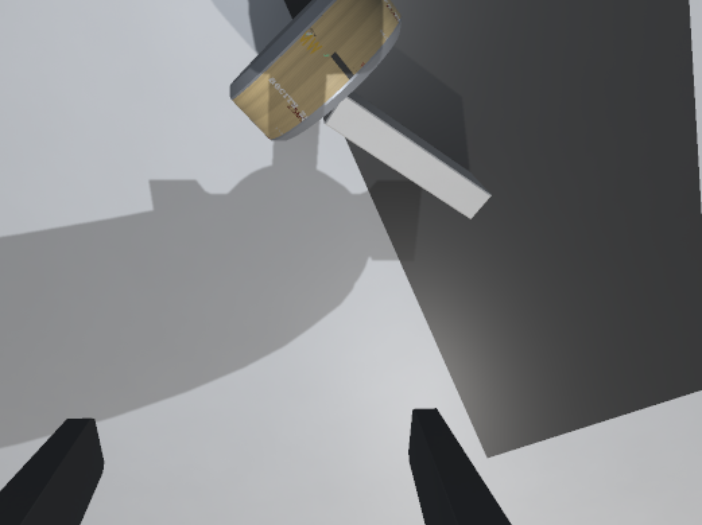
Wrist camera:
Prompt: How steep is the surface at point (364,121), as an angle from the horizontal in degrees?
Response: approx. 0 degrees

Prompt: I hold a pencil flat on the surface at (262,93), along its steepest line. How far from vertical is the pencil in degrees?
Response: approx. 55 degrees

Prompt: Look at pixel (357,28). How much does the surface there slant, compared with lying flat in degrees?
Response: approx. 33 degrees

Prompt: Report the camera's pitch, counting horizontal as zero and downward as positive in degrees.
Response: approx. 59 degrees

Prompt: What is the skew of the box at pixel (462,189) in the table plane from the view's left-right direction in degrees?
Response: approx. 35 degrees

